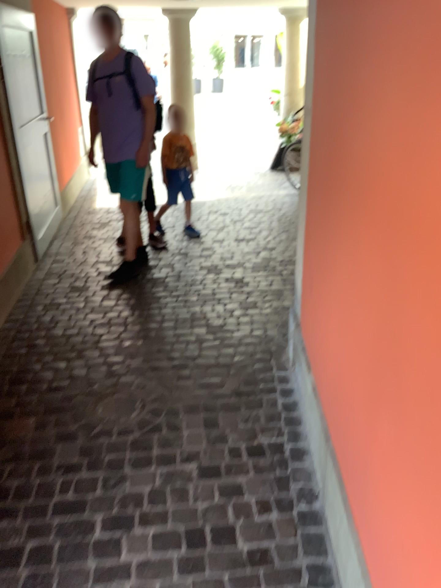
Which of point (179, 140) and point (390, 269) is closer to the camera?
point (390, 269)

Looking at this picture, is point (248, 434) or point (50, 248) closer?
point (248, 434)

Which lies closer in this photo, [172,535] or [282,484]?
[172,535]

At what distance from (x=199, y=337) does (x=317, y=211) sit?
130 cm

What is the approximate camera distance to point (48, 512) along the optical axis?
1.75 m

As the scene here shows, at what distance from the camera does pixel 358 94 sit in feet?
4.11

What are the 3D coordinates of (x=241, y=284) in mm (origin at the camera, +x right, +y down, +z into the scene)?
(157, -20, 3574)

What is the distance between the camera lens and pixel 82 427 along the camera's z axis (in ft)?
7.06

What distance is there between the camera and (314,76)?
1757mm

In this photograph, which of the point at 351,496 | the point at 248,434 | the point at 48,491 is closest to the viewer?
the point at 351,496

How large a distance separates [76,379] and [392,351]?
185 centimetres

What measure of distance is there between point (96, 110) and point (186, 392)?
6.85ft

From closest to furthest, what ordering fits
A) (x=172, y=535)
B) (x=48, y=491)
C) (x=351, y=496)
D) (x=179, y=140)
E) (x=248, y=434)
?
(x=351, y=496)
(x=172, y=535)
(x=48, y=491)
(x=248, y=434)
(x=179, y=140)

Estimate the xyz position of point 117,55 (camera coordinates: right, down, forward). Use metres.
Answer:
(-0.67, -1.52, 3.23)

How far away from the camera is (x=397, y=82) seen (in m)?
0.98

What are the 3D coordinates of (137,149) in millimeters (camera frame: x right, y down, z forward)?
(-561, -948, 3383)

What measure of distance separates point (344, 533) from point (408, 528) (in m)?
0.62

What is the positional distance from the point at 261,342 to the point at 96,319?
1.06 metres

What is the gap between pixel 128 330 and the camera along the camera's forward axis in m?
2.97

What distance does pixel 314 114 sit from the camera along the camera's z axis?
180 centimetres

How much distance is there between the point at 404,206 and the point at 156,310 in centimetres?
243

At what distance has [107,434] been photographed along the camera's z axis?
6.93 feet

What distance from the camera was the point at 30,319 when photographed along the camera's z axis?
3107mm
